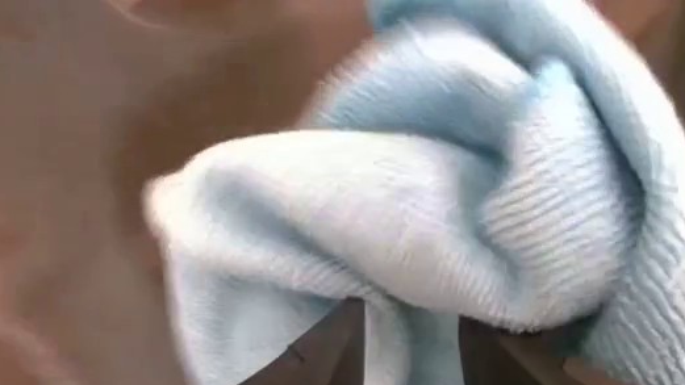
How much do I need to move up or down, in my own frame, to center the gripper on the teal towel at (480, 197) (mm)? up: 33 millimeters
sideways offset the teal towel at (480, 197) vs gripper
Measure in mm. right: 11 millimeters
The teal towel at (480, 197) — depth (mm)? 86 millimeters
